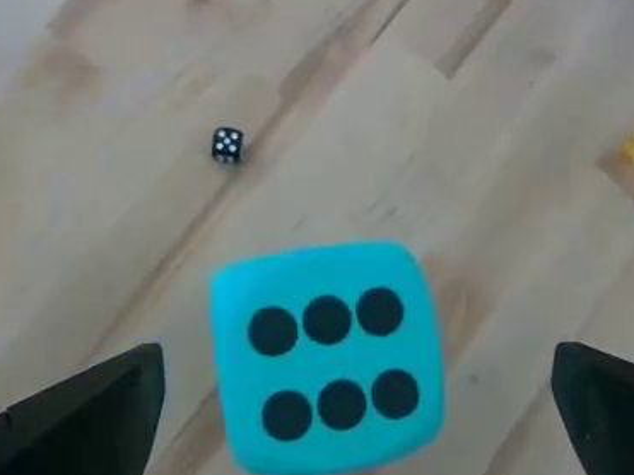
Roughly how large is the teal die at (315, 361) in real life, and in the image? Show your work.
Physical span ~ 7.7 cm
Endpoints: (218, 376), (439, 342)
Span in pixels = sqrt((439 - 218)**2 + (376 - 342)**2) = 224 px
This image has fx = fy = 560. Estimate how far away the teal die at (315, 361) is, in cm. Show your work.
Distance from the camera = focal length * physical span / span in pixels = 560 * 7.7 / 224 = 19.2 cm
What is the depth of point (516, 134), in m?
0.289
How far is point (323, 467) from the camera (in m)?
0.188
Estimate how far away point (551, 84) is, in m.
0.294
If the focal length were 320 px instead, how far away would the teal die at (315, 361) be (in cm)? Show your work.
Distance from the camera = focal length * physical span / span in pixels = 320 * 7.7 / 224 = 11.0 cm
